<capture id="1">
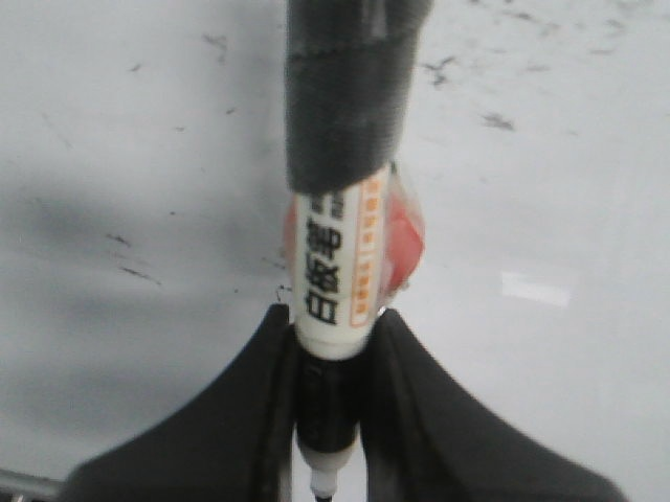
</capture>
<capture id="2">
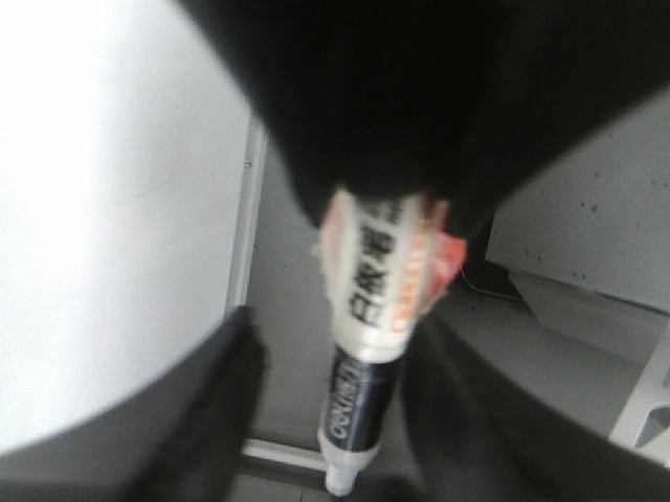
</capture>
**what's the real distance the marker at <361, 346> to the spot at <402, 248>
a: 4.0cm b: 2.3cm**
b

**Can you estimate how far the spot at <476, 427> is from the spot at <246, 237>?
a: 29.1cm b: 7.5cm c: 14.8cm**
a

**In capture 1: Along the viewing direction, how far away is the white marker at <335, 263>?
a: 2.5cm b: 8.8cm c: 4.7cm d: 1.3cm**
b

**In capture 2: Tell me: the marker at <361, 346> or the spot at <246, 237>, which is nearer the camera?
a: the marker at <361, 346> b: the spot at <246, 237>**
a

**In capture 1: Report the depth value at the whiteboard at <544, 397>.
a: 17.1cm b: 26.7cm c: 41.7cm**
a

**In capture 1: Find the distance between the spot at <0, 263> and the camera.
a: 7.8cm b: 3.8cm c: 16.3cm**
c

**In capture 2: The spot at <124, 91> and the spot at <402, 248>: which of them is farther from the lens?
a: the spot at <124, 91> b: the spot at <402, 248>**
a

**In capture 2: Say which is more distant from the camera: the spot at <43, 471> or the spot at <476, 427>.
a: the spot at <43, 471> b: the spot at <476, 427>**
b

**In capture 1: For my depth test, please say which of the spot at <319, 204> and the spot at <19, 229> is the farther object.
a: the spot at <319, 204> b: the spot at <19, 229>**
b

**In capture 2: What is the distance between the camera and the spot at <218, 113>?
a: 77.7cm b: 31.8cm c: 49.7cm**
b

